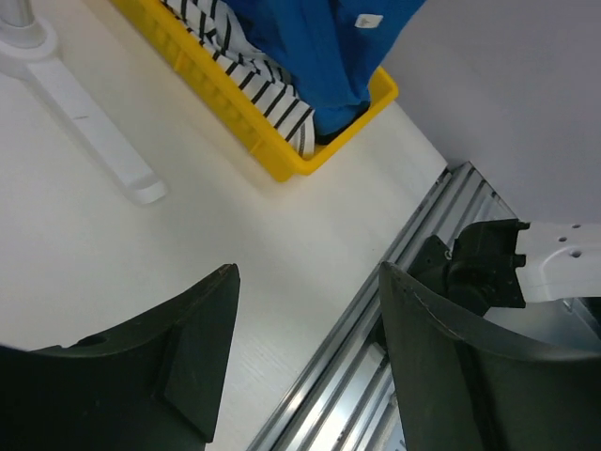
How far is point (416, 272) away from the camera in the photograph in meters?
0.47

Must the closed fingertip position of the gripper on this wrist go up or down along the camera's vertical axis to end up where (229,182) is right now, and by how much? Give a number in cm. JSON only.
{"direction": "up", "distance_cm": 6.6}

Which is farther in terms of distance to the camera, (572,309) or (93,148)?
(572,309)

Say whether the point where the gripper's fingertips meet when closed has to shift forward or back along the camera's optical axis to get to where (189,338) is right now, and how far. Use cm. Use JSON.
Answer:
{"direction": "back", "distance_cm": 5.8}

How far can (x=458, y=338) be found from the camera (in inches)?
2.96

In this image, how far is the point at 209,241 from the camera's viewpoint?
0.36 m

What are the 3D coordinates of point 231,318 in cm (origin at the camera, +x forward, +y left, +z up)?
(13.6, 2.7, -3.4)

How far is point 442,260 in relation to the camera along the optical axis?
0.51m

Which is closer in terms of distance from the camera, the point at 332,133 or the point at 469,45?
the point at 332,133

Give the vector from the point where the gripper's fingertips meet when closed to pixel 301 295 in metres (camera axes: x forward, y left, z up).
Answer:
(0.242, 0.005, -0.055)

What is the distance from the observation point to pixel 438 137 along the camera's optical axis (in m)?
0.67

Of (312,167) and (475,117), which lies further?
(475,117)

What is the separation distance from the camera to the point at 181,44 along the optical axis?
366mm

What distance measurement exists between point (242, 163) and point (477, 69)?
40.8 cm

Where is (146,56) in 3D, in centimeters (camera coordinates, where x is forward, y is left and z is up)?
(40.4, 17.6, 18.8)

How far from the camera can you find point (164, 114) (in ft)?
1.28

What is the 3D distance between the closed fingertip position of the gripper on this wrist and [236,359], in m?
0.22

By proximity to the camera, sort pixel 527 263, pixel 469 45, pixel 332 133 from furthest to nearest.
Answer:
1. pixel 469 45
2. pixel 332 133
3. pixel 527 263

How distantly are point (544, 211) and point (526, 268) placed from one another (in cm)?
39.2

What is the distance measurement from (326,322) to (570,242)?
23.9 centimetres

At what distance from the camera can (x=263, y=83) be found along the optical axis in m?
0.38

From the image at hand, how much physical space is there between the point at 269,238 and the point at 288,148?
0.319 ft

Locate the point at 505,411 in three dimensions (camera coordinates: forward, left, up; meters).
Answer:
(0.056, -0.031, -0.028)

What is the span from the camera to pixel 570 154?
0.56 m

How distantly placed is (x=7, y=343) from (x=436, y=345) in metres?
0.30

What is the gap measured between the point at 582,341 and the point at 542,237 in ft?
1.43

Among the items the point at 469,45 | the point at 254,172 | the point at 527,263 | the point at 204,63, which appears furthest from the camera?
the point at 469,45
